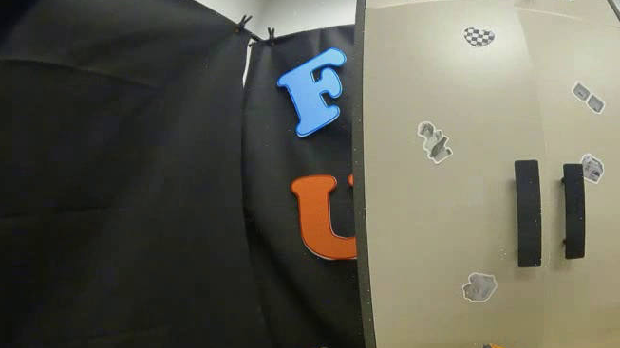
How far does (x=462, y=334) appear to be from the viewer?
12.10 inches

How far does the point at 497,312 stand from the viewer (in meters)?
0.29

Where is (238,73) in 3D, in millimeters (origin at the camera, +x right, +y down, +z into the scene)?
(-271, -399, 1005)

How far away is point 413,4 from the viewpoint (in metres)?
0.40

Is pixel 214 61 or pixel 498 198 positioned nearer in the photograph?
pixel 498 198

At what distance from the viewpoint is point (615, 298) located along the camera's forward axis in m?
0.22

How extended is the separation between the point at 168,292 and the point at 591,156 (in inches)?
37.29

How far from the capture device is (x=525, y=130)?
30.8cm

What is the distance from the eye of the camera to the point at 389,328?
35.1 centimetres

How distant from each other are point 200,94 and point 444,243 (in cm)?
82.7

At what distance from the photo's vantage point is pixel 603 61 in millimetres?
267

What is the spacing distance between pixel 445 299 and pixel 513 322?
104 mm

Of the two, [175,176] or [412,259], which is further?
[175,176]

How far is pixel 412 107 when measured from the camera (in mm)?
370

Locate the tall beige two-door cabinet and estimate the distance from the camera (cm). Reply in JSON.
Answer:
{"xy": [508, 195], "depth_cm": 30.8}

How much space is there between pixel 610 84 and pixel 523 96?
6.27 inches

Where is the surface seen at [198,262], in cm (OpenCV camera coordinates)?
(-33.3, 26.3, 80.1)

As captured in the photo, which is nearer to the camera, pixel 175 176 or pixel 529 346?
pixel 529 346
